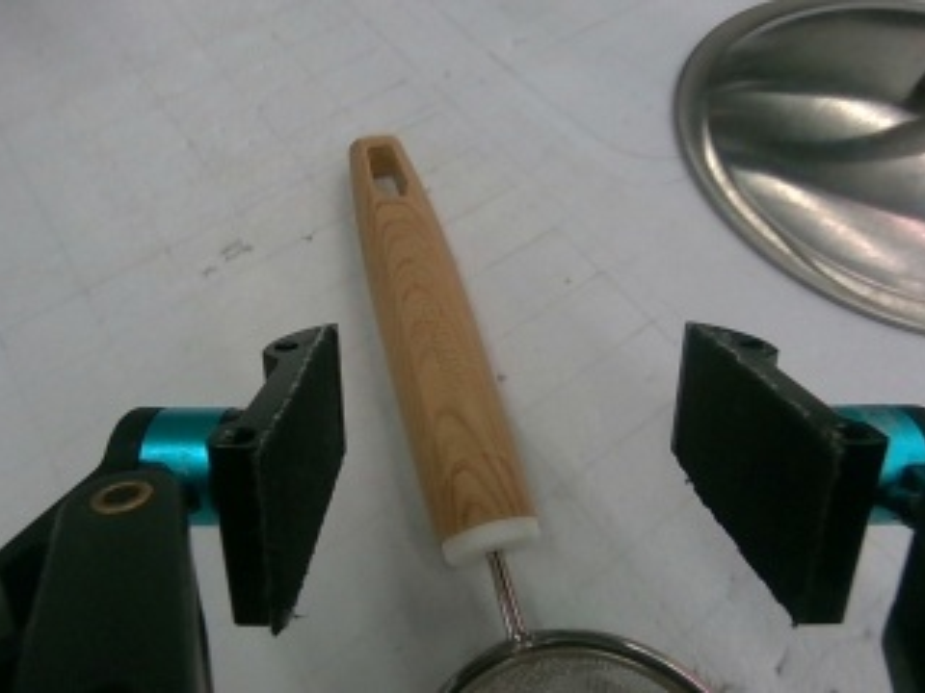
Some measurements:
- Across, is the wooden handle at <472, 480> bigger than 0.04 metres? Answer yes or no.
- no
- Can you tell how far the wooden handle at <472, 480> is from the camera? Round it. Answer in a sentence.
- The wooden handle at <472, 480> sits 12 centimetres from the camera.
